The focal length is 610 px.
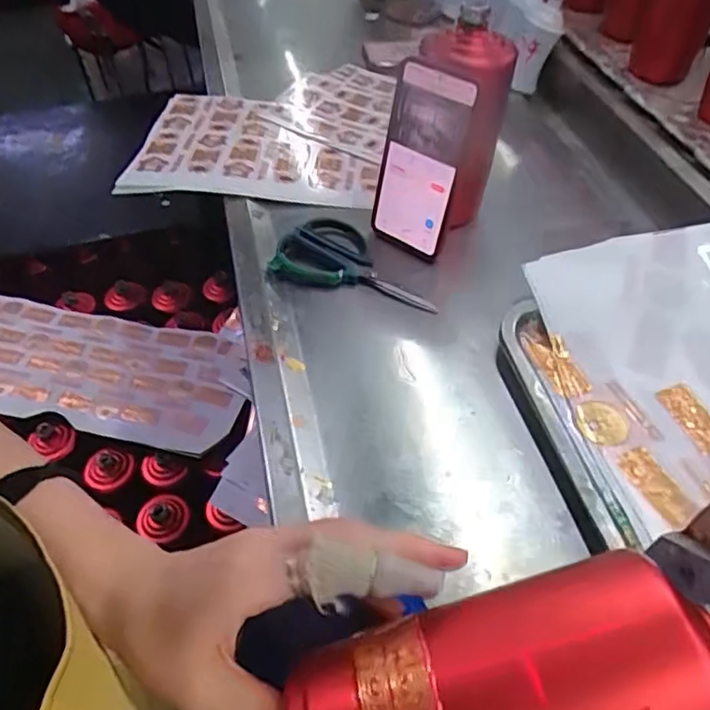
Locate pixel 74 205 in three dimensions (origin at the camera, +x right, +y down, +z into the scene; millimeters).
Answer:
(-629, -335, 1361)

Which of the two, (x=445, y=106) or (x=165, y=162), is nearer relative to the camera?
(x=445, y=106)

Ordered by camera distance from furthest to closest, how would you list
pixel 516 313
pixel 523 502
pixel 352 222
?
pixel 352 222, pixel 516 313, pixel 523 502

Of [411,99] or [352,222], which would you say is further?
[352,222]

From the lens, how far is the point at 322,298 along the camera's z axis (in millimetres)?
548

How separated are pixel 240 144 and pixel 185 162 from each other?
7.1 centimetres

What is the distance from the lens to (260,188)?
2.176 ft

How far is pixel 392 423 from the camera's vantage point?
459 mm

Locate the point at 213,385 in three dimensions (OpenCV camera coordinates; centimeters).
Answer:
(-22.8, 4.9, 97.7)

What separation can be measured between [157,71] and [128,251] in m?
0.73

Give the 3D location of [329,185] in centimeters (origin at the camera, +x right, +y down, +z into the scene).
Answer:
(-2.9, -19.2, 68.6)

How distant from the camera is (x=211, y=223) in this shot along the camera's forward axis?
1196mm

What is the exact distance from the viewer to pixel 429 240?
0.58 m

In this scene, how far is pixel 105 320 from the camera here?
42.40 inches

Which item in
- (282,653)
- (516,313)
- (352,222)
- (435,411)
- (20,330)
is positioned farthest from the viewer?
(20,330)

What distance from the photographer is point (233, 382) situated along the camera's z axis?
32.58 inches

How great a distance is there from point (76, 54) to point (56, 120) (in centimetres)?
24.0

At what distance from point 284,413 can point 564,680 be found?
26.7 centimetres

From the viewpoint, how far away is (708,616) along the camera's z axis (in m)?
0.26

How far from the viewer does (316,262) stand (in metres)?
0.57

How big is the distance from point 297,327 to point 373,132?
1.052 ft

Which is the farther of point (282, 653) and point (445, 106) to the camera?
point (445, 106)

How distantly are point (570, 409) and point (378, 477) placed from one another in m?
0.17
